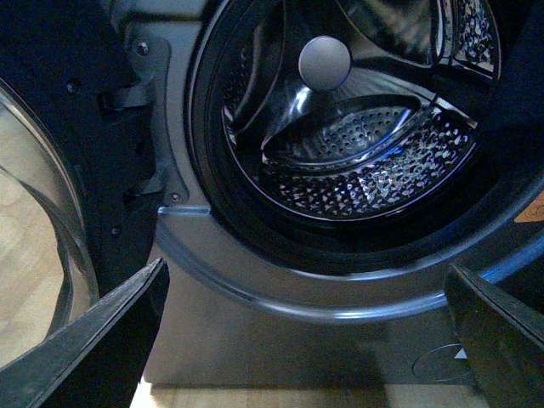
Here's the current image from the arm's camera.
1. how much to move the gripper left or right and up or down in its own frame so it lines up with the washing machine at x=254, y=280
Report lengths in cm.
3.3 centimeters to the left, then 23.9 centimeters down
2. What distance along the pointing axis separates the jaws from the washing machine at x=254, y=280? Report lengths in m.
about 0.262 meters
